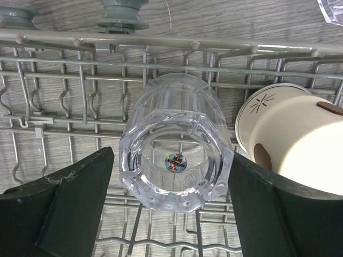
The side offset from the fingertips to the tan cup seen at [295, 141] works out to 70 mm to the right.
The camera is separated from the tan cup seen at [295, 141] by 115 mm.
